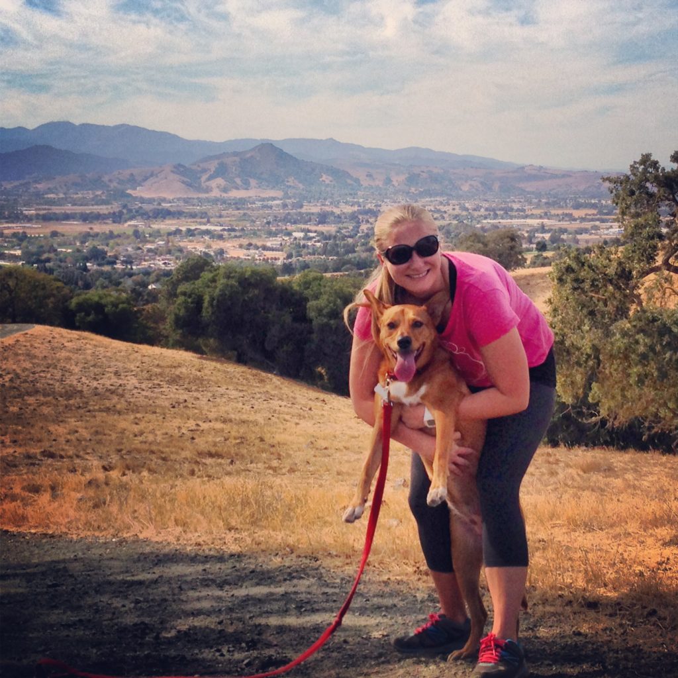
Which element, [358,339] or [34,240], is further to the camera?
[34,240]

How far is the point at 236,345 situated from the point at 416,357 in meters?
39.8

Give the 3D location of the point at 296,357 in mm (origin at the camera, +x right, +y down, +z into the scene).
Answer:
(-2738, 1167, 43094)

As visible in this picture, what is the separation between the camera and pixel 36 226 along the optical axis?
22906 millimetres

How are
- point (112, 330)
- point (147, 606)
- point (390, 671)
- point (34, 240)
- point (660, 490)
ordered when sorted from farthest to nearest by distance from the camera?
point (112, 330)
point (34, 240)
point (660, 490)
point (147, 606)
point (390, 671)

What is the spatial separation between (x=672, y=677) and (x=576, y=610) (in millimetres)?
977

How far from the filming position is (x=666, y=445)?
2234cm

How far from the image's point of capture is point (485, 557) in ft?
11.2

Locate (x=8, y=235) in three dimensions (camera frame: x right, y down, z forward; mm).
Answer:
(-9882, -3102, 20125)

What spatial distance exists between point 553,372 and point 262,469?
13.5m

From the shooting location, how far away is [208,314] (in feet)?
133

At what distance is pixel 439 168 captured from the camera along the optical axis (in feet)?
131

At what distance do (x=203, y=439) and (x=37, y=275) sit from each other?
59.8 ft

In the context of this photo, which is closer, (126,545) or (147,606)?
(147,606)

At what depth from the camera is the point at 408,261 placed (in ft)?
10.3

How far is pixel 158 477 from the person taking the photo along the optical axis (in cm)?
1291

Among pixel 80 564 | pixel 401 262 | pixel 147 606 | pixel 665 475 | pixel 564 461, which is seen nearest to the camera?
pixel 401 262

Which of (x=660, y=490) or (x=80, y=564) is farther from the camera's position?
(x=660, y=490)

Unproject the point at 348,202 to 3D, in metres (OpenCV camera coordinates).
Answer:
(0.59, -8.37, 41.34)

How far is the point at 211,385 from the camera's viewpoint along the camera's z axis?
29016 mm

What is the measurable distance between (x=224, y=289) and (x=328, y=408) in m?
14.7

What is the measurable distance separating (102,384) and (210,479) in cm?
1294

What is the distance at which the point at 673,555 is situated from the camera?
5.88 meters
